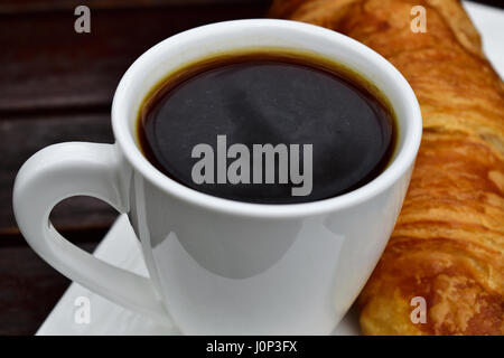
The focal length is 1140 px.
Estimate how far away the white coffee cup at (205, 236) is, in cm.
28.4
